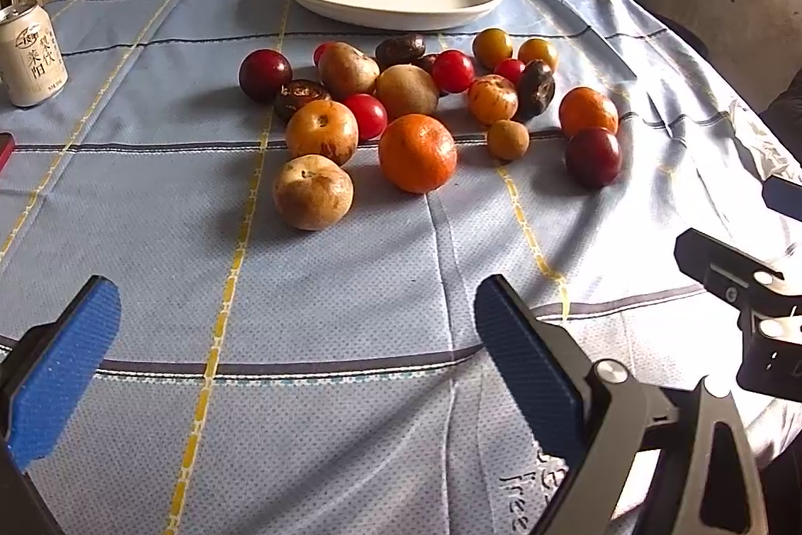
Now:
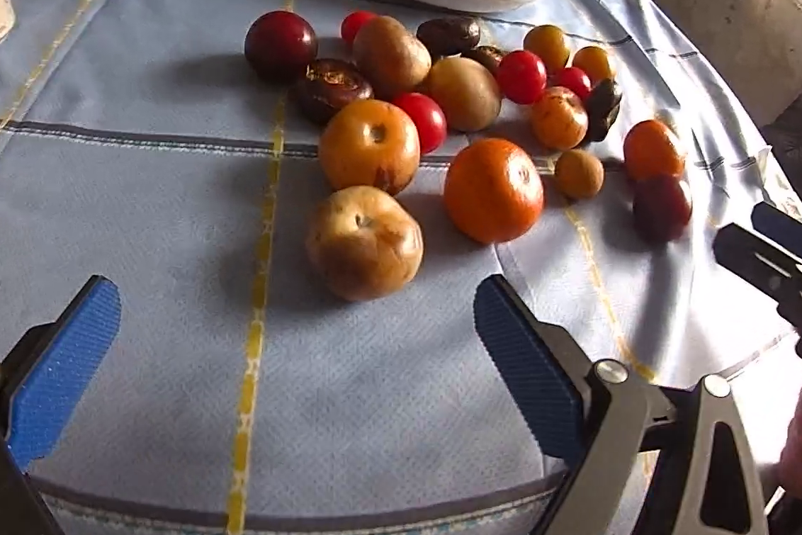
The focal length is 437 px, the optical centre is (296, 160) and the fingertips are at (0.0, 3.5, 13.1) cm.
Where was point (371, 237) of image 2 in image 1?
[309, 181]
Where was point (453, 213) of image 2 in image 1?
[388, 174]
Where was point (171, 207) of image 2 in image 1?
[186, 188]
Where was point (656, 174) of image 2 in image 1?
[582, 130]
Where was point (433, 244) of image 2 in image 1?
[374, 196]
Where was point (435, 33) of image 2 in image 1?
[387, 51]
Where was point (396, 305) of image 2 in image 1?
[340, 235]
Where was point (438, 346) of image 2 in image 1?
[368, 257]
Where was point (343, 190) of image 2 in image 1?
[296, 158]
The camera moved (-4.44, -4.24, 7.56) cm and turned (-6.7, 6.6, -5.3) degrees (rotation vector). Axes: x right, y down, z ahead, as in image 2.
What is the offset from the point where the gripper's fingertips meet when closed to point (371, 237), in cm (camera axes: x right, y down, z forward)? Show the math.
Match in image 1: (309, 181)
Lens distortion: small
Without the rotation = (309, 181) rotated by (6.7, -6.6, 5.3) degrees = (259, 129)
Parallax in x = 259 - 371 = -112 px
Pixels from centre = 259 - 296 = -37 px
Depth = (focal length * move right - pixels from centre * move ahead) / parallax = (437 * (-4.44) - (-37) * 7.56) / (-112) = (-1940.28 - (-279.72)) / (-112) = -1660.56 / (-112) = 14.8 cm
Right of the camera = (x - centre x) * depth / focal length = (371 - 296) * 14.8 / 437 = 2.5 cm
Down from the camera = (y - centre y) * depth / focal length = (237 - 160) * 14.8 / 437 = 2.6 cm
From the fingertips = (right, down, depth) - fingertips = (2.5, 2.6, 14.8) - (0.0, 3.5, 13.1) = (2.5, -0.9, 1.7) cm
Would the fingertips close on that exact spot? no
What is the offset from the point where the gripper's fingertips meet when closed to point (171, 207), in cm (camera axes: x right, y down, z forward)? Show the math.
Match in image 1: (186, 188)
Lens distortion: small
Without the rotation = (186, 188) rotated by (6.7, -6.6, 5.3) degrees = (131, 124)
Parallax in y = 124 - 207 = -83 px
Pixels from centre = 124 - 160 = -36 px
Depth = (focal length * move down - pixels from centre * move ahead) / parallax = (437 * (-4.24) - (-36) * 7.56) / (-83) = (-1852.88 - (-272.16)) / (-83) = -1580.72 / (-83) = 19.0 cm
Right of the camera: about -5.6 cm
Down from the camera: about 2.2 cm
From the fingertips = (right, down, depth) - fingertips = (-5.6, 2.2, 19.0) - (0.0, 3.5, 13.1) = (-5.6, -1.3, 5.9) cm
Would the fingertips close on that exact spot? no
